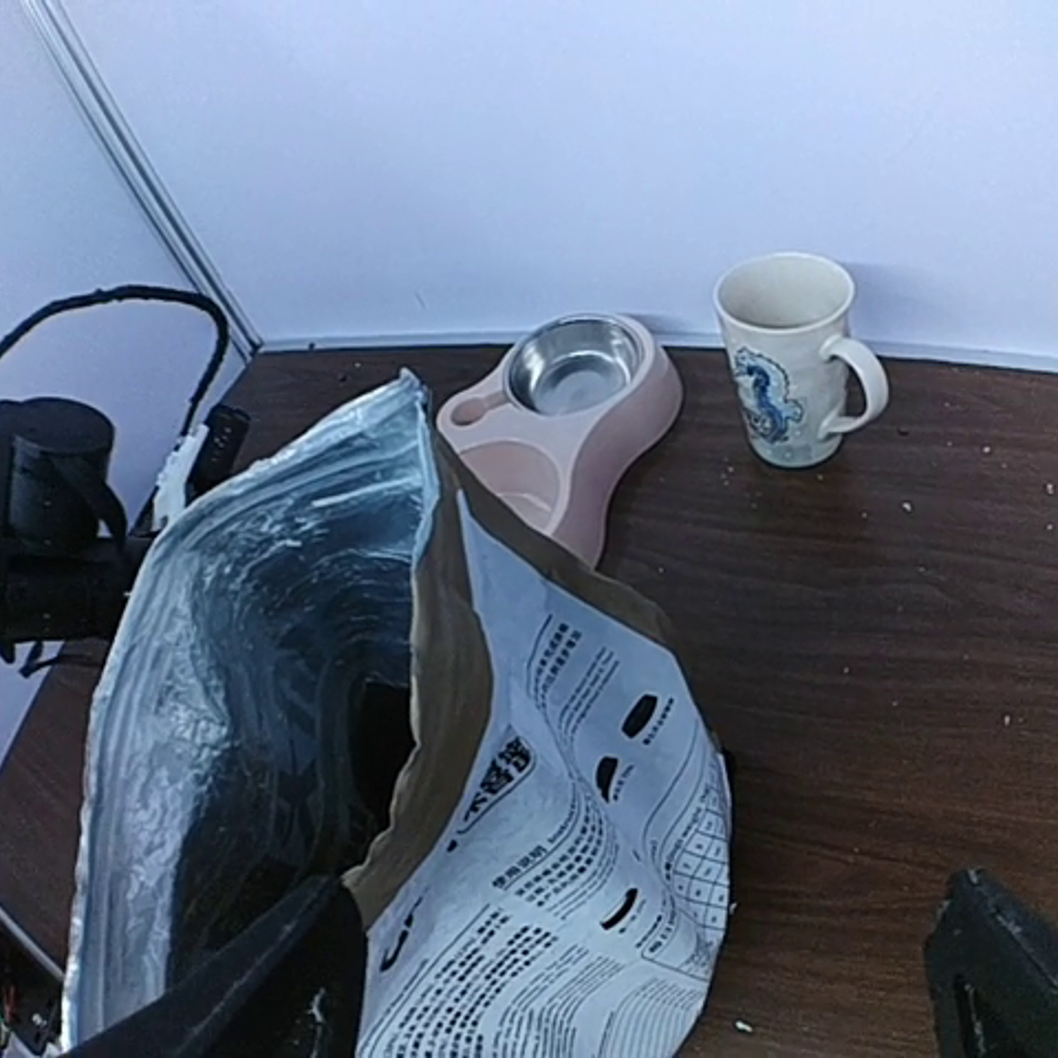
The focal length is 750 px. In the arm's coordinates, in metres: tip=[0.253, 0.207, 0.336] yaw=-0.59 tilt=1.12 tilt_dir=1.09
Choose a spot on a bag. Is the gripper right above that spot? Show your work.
Bag: pixel (369, 682)
Spot straight below the gripper: (776, 1007)
Offset right in the picture ≈ -0.152 m
Offset up in the picture ≈ 0.126 m
Picture right, in the arm's axes = (cos(yaw), sin(yaw)) = (cos(-0.59), sin(-0.59)) = (0.831, -0.556)
Picture up, in the arm's axes = (-sin(yaw), cos(yaw)) = (0.556, 0.831)
Move = offset right × picture right + offset up × picture up = -0.152 × (0.831, -0.556) + 0.126 × (0.556, 0.831) = (-0.056, 0.189) m
New position = tip + move = (0.253, 0.207) + (-0.056, 0.189) = (0.197, 0.396) m
Length of the move = √((-0.056)² + 0.189²) = 0.197 m
Lined up (within 0.02 m)? 0.197 ≥ 0.02, so no
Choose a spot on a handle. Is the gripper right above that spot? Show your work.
Handle: pixel (849, 351)
Spot straight below the gripper: (776, 1007)
Offset right in the picture ≈ 0.091 m
Offset up in the picture ≈ 0.347 m
Picture right, in the arm's axes = (cos(yaw), sin(yaw)) = (cos(-0.59), sin(-0.59)) = (0.831, -0.556)
Picture up, in the arm's axes = (-sin(yaw), cos(yaw)) = (0.556, 0.831)
Move = offset right × picture right + offset up × picture up = 0.091 × (0.831, -0.556) + 0.347 × (0.556, 0.831) = (0.269, 0.238) m
New position = tip + move = (0.253, 0.207) + (0.269, 0.238) = (0.522, 0.445) m
Length of the move = √(0.269² + 0.238²) = 0.359 m
Lined up (within 0.02 m)? 0.359 ≥ 0.02, so no
